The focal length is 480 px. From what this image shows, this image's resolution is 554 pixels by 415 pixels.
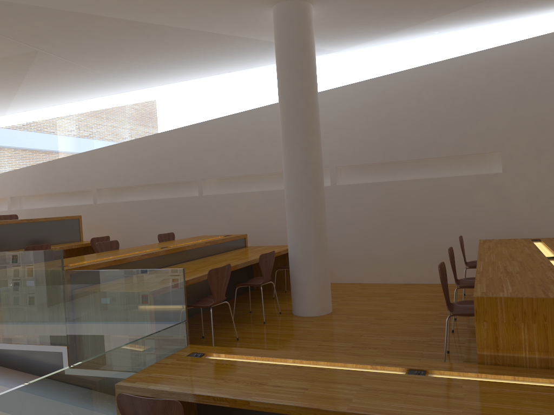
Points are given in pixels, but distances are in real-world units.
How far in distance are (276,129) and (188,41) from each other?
176 cm

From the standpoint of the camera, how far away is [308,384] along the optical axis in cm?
254

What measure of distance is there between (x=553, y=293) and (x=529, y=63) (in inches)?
162

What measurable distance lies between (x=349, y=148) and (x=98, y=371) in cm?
475

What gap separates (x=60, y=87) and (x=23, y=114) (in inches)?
81.6

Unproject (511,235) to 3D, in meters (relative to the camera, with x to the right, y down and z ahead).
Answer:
(2.88, 0.34, 5.89)

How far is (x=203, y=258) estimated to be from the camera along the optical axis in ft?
18.3

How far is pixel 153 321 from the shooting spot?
352 cm

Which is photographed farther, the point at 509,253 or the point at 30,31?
the point at 30,31

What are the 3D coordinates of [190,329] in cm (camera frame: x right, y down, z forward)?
(-85, 121, 473)

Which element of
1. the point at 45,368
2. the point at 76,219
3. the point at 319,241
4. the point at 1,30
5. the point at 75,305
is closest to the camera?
the point at 75,305

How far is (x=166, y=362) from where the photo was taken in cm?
305

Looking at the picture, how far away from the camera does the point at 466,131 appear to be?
238 inches

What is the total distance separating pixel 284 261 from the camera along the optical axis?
6.54m

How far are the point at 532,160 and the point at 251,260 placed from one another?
3.59 metres

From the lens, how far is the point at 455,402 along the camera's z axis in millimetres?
2208

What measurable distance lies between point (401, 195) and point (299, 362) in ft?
12.9

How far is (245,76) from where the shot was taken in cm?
738

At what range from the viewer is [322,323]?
15.3 feet

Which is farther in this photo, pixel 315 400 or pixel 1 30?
pixel 1 30

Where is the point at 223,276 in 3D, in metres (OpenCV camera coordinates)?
(-0.46, 0.59, 4.08)

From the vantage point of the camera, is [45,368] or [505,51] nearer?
[45,368]

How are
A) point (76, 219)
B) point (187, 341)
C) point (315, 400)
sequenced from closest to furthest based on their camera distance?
point (315, 400) < point (187, 341) < point (76, 219)
